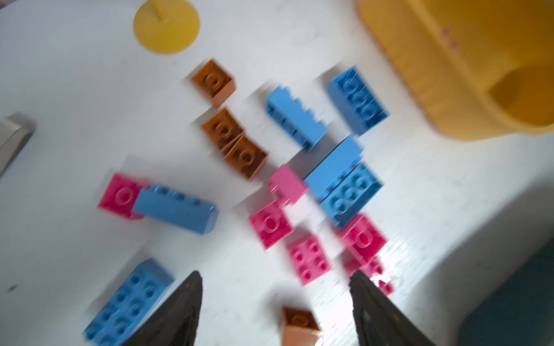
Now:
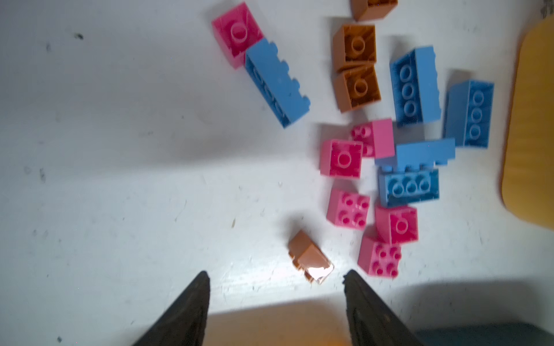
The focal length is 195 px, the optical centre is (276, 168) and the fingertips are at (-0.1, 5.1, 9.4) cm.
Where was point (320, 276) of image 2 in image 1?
out of view
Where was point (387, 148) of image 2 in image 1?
[296, 188]
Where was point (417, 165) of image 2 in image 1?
[337, 180]
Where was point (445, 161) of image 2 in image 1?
[358, 157]
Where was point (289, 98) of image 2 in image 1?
[187, 217]
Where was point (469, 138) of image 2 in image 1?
[365, 121]
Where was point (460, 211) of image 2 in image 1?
[417, 174]
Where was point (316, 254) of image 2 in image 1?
[296, 333]
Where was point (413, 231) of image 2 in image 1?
[378, 234]
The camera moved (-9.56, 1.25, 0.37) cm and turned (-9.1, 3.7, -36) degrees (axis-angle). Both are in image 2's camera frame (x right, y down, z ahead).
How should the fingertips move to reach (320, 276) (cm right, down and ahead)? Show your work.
In image 1: out of view, so can't triangulate
Depth by eye: about 16.9 cm
Right of the camera: about 3.8 cm
Down from the camera: about 8.8 cm
From the fingertips = (right, down, depth) - fingertips = (3.8, 8.8, 16.9) - (-0.1, 5.1, 9.4) = (3.9, 3.7, 7.5) cm
Would closing now pinch that exact spot? no
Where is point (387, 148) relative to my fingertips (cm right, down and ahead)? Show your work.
In image 1: (296, 188)
Lens distortion: small
With the camera's turn undone = (296, 188) rotated by (9.1, -3.7, 36) degrees = (278, 163)
Parallax in x = 278 - 387 = -109 px
Pixels from centre = 278 - 276 = 2 px
Depth = (focal length * move right - pixels from centre * move ahead) / parallax = (195 * (-9.56) - 2 * 0.37) / (-109) = (-1864.2 - 0.74) / (-109) = -1864.94 / (-109) = 17.1 cm
Right of the camera = (x - centre x) * depth / focal length = (387 - 276) * 17.1 / 195 = 9.7 cm
Down from the camera = (y - centre y) * depth / focal length = (148 - 168) * 17.1 / 195 = -1.8 cm
From the fingertips = (right, down, depth) - fingertips = (9.7, -1.8, 17.1) - (-0.1, 5.1, 9.4) = (9.8, -6.9, 7.7) cm
Would closing now pinch that exact spot? no
